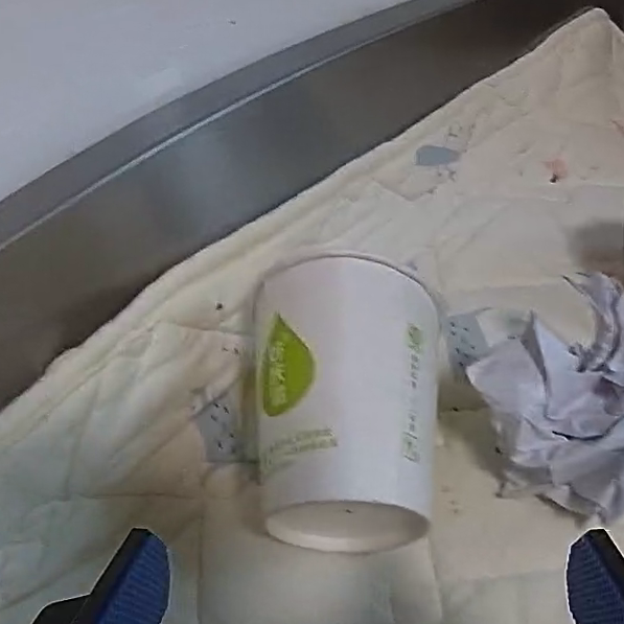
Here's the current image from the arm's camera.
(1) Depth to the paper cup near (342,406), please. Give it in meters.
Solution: 0.188 meters
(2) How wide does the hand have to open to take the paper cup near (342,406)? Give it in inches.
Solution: 2.2 inches
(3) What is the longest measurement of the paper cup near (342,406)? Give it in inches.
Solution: 4.0 inches
